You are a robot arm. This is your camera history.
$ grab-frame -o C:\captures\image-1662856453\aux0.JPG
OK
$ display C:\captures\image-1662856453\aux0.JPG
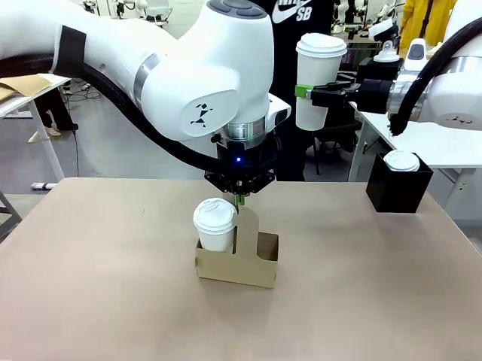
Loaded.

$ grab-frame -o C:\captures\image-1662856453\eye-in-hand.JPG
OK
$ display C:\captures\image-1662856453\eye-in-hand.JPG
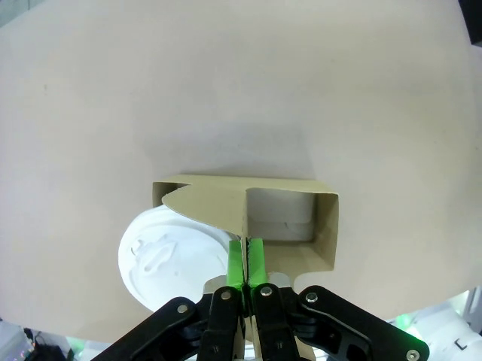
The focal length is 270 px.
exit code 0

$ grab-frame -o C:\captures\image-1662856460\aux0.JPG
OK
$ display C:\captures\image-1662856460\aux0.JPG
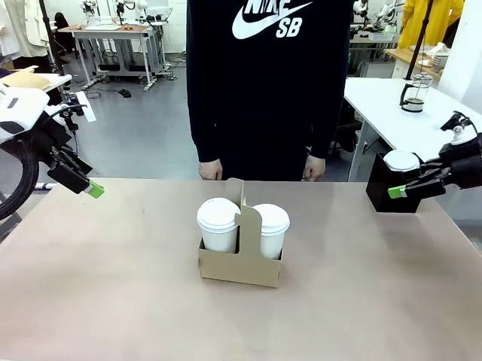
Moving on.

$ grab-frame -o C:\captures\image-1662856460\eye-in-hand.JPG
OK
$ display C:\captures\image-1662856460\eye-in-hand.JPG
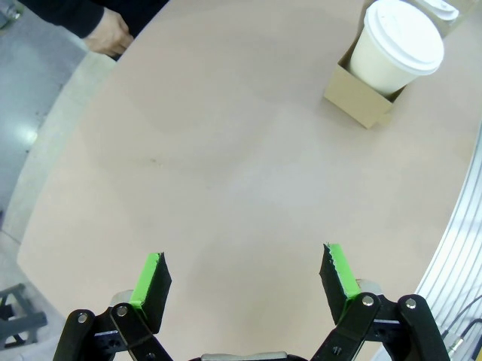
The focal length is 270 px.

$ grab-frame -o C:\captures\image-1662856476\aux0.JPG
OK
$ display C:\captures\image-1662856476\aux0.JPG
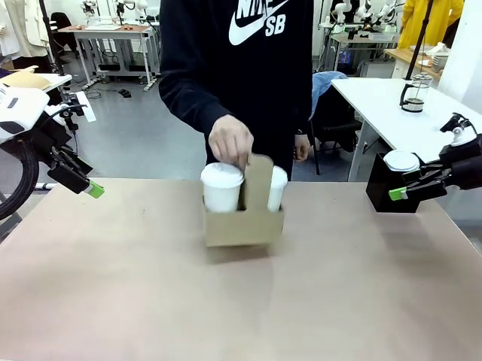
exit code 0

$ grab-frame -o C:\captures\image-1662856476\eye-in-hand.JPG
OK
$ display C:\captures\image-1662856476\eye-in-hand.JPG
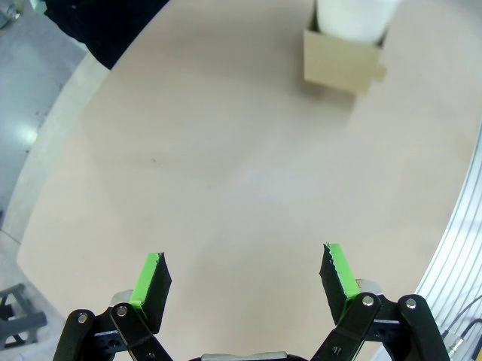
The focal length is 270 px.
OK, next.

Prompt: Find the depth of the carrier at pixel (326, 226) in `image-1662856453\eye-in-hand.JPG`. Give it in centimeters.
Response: 32.0

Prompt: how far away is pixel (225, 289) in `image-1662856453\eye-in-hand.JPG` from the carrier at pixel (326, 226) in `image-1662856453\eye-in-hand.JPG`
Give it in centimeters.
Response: 24.0

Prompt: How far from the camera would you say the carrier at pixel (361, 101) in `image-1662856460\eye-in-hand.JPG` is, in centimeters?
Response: 31.3

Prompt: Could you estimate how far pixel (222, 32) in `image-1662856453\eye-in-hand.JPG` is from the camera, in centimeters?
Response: 31.3

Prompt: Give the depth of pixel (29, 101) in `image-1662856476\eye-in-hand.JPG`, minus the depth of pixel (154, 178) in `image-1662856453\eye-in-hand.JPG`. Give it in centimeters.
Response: 112.3

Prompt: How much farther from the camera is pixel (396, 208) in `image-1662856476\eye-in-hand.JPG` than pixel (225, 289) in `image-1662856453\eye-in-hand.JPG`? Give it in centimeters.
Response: 24.3

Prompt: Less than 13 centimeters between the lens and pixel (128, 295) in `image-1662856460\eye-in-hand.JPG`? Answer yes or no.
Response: Yes.

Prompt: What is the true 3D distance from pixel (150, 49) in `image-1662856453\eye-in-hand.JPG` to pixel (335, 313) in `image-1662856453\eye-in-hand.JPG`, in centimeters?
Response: 35.4

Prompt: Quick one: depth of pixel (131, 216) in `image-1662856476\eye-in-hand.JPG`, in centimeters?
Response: 38.1

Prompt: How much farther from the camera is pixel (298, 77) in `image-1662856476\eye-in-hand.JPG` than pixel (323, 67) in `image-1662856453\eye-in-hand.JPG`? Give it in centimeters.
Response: 6.7

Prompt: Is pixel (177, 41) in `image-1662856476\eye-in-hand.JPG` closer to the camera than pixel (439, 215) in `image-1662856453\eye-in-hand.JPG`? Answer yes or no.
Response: No.

